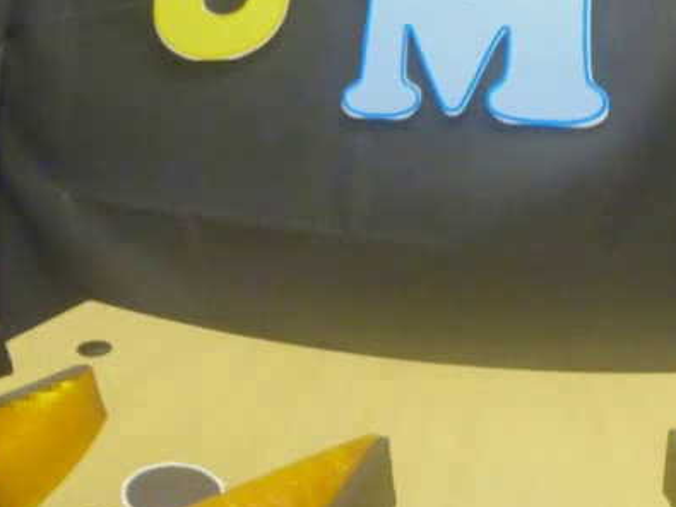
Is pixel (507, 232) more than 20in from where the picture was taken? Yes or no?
yes

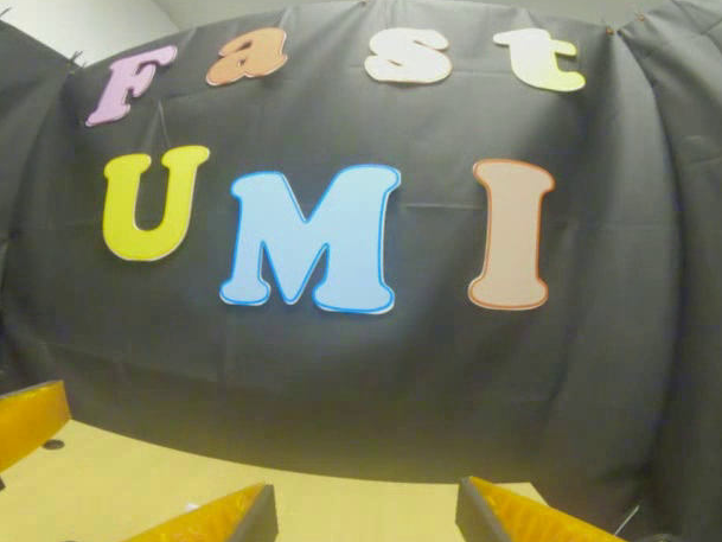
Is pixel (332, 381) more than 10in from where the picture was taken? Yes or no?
yes

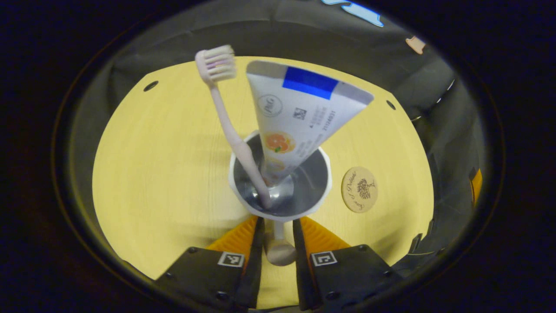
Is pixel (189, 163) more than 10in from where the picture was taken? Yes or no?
no

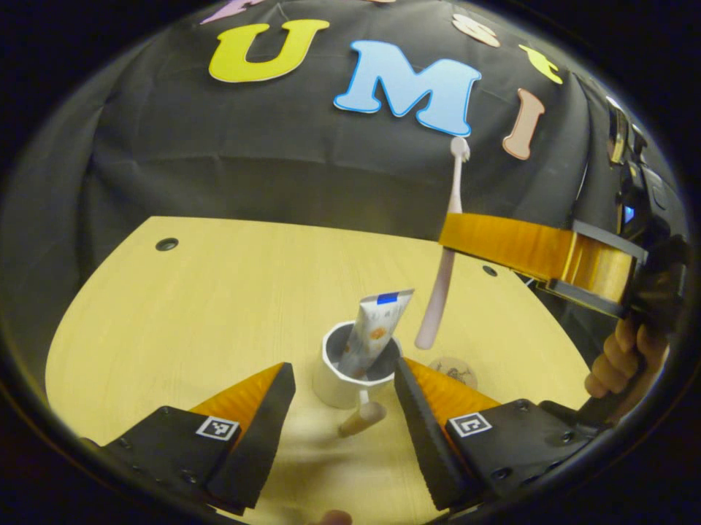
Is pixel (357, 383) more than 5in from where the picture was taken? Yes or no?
yes

